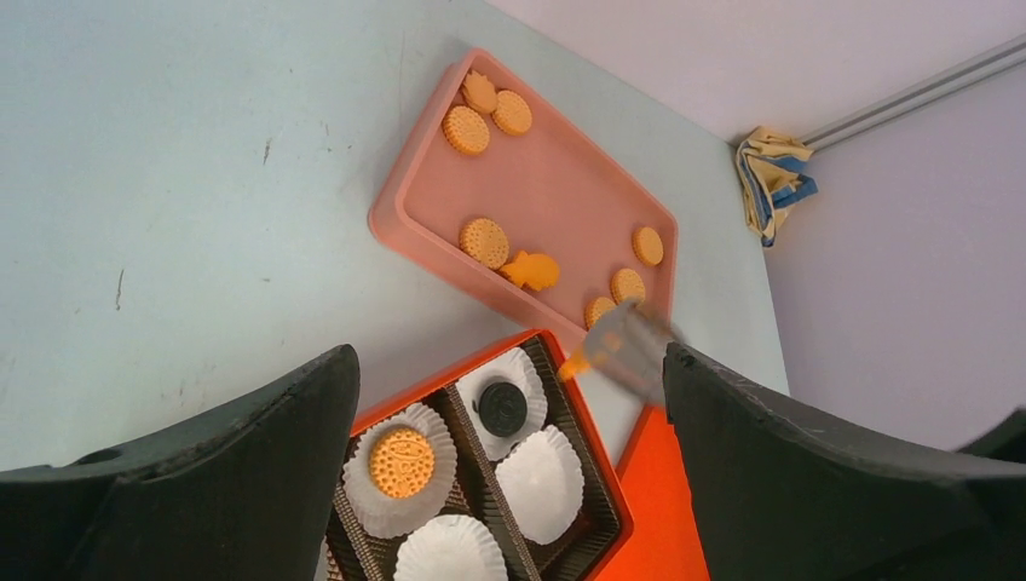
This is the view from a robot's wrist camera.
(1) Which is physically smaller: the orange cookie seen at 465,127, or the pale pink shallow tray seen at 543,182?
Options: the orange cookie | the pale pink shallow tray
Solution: the orange cookie
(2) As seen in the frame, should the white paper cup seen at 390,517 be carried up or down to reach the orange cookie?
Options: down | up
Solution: up
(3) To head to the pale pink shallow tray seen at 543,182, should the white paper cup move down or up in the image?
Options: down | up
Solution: up
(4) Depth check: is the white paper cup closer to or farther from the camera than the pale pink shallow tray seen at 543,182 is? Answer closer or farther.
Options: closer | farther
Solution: closer
